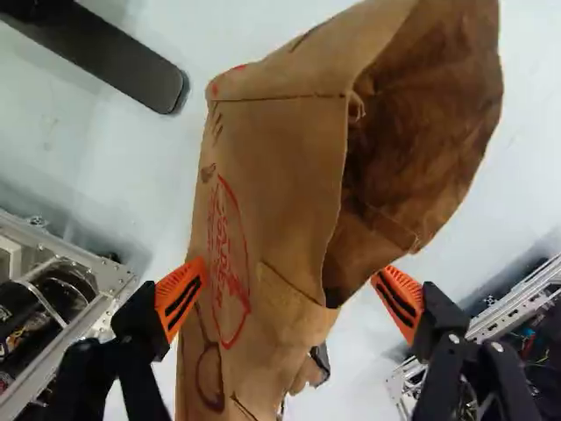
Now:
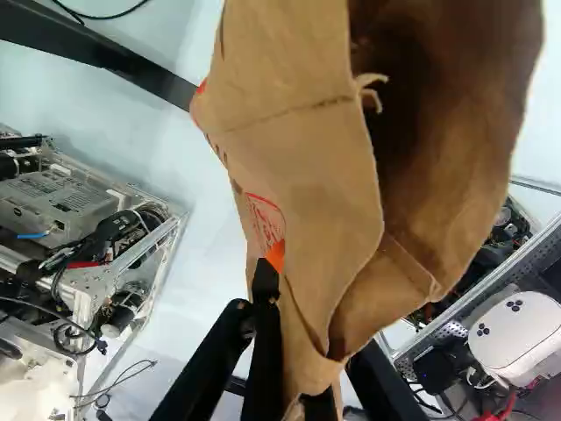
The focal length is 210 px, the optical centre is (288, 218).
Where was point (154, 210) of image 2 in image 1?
[75, 275]
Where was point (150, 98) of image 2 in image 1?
[75, 74]
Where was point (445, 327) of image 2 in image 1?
out of view
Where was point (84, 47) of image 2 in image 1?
out of view
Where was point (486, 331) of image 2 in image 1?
out of view
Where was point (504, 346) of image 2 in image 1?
out of view
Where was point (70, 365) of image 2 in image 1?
out of view
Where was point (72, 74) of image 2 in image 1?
out of view
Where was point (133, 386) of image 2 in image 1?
out of view
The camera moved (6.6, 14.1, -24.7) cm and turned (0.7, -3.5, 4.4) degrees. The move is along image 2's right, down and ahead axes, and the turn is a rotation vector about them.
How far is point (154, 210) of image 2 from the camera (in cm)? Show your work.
In image 1: (75, 275)
Lens distortion: small
Corrected for the turn = (75, 275) rotated by (-0.7, 3.5, -4.4) degrees = (104, 289)
Parallax in y = 289 - 210 = 79 px
Pixels from centre = 289 - 218 = 71 px
Depth = (focal length * move down - pixels from centre * move ahead) / parallax = (210 * 14.1 - 71 * (-24.7)) / 79 = (2961 - (-1753.7)) / 79 = 4714.7 / 79 = 59.7 cm
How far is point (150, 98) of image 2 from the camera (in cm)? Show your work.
In image 1: (75, 74)
Lens distortion: too large to triangulate
Estimated depth ≈ 56.3 cm
